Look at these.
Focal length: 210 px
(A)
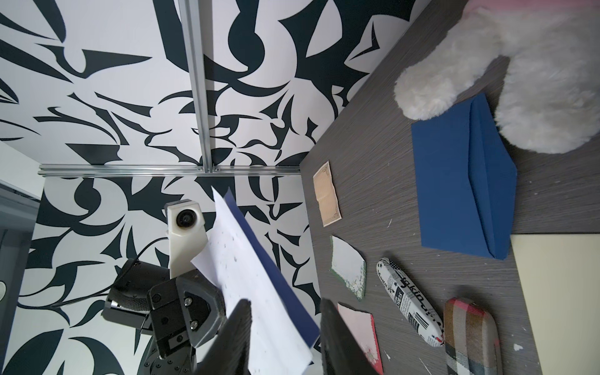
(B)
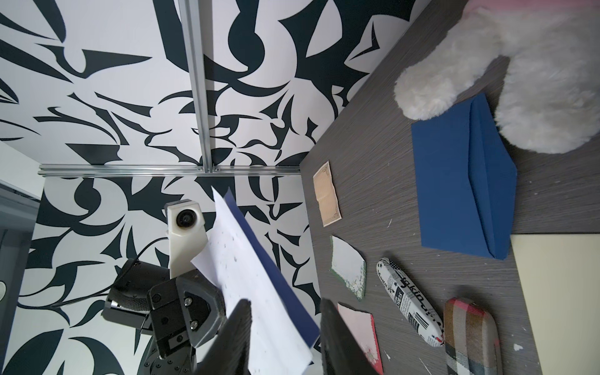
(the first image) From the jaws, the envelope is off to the right as seen in the photo.
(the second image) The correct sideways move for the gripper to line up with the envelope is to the right.
